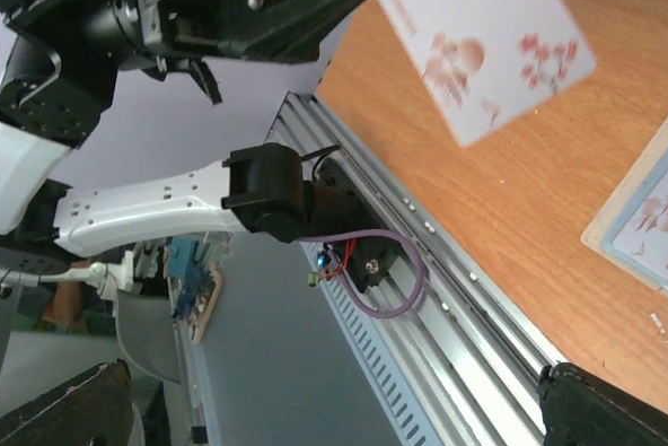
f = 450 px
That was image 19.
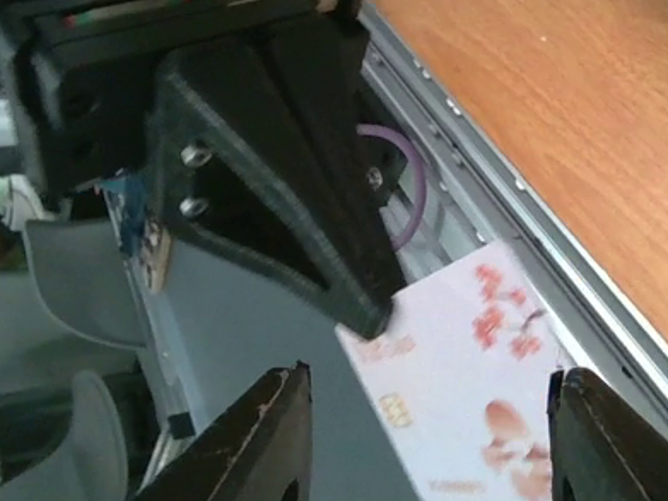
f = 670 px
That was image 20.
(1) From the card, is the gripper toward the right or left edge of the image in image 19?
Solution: left
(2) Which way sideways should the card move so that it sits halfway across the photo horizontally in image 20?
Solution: left
